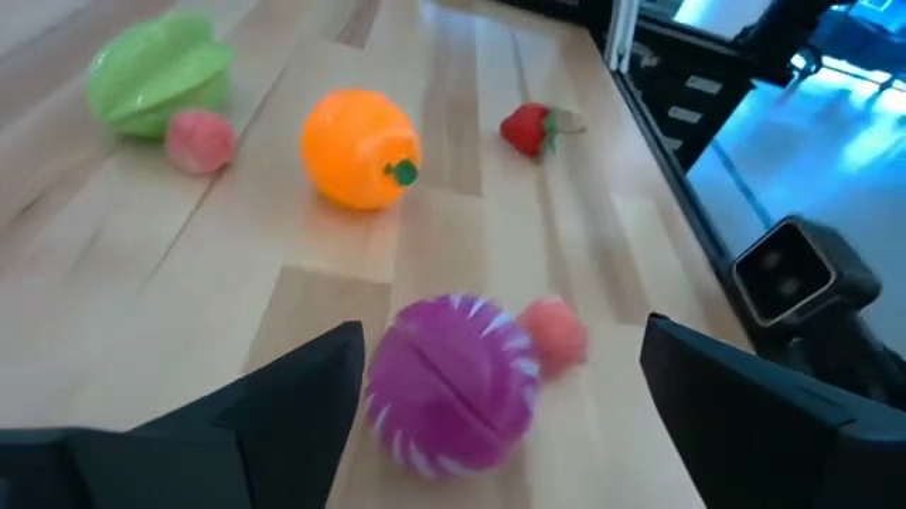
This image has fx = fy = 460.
In gripper coordinates, how is the red toy strawberry located at column 530, row 129 offset from the fingertips? -> Roughly 3.5 centimetres right, 3.4 centimetres up and 20.5 centimetres forward.
